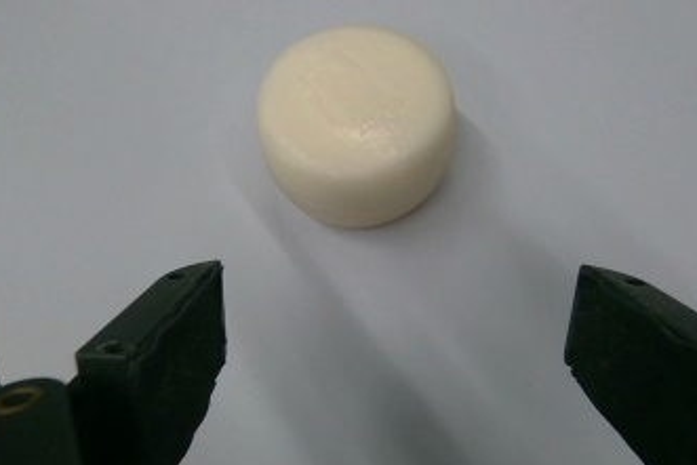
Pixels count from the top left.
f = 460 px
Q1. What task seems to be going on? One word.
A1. Grasping

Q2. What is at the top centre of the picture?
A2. It is a round, cream-coloured object that looks like a bar of soap.

Q3. is the round cream soap bar at 356,123 thinner than 30 mm across
A3. no

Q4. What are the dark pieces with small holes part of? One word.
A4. Gripper

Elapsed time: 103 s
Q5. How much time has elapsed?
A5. 103 seconds have elapsed.

